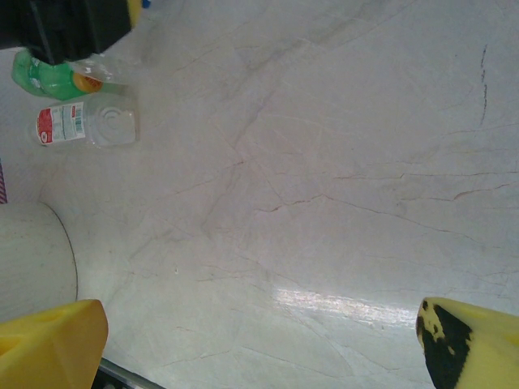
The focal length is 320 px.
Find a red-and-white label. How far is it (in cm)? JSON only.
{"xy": [60, 123], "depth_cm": 36.1}
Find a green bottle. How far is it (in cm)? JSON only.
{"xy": [40, 79], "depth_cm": 37.8}
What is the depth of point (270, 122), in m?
0.273
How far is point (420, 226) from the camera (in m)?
0.215
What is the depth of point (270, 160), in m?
0.277
